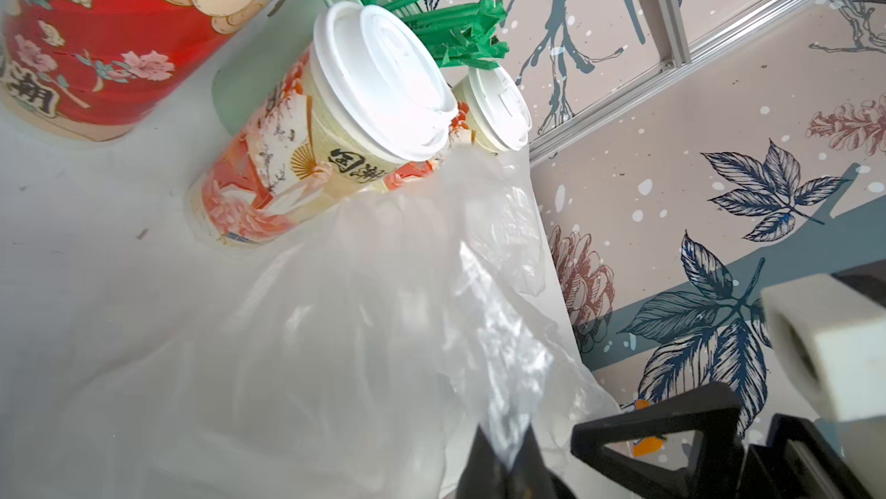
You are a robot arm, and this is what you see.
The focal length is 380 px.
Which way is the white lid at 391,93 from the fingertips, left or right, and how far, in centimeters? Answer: Approximately 5.2 cm left.
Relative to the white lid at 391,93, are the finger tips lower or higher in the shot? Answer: The finger tips are lower in the shot.
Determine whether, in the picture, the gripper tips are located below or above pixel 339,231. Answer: The gripper tips appear below pixel 339,231 in the picture.
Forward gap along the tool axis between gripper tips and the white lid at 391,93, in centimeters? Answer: It's 12.4 cm.
